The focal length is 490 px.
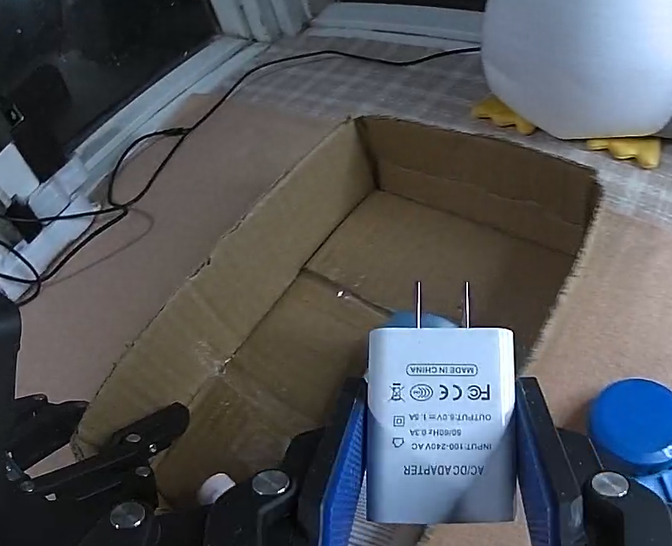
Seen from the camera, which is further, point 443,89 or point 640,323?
point 443,89

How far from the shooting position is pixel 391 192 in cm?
32.6

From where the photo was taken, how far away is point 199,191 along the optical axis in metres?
0.412

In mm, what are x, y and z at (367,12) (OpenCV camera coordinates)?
(25, -312, 525)

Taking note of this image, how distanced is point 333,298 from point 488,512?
204mm

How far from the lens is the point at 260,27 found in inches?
22.51

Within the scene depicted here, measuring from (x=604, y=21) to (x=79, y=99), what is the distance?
0.538 meters

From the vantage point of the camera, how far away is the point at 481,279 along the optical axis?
262mm

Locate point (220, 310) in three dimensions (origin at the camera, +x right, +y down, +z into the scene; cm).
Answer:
(-6.6, 2.1, 27.0)

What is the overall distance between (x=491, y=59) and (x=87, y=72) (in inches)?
17.75

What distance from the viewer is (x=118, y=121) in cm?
52.0

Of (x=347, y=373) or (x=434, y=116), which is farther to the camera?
(x=434, y=116)

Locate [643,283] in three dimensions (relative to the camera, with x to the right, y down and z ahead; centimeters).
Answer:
(17.0, 0.6, 23.2)

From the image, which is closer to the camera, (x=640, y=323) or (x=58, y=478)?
(x=58, y=478)

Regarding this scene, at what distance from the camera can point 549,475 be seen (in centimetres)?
7.4

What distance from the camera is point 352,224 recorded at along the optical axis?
317mm

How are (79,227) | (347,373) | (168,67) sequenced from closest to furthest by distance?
(347,373)
(79,227)
(168,67)

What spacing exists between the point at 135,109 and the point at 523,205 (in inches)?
18.58

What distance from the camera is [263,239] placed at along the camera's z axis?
0.911ft

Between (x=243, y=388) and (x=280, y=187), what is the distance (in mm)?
115

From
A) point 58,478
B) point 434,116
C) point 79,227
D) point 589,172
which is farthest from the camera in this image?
point 79,227

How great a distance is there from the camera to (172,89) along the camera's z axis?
54.7cm

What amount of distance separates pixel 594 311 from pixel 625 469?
3.69 inches
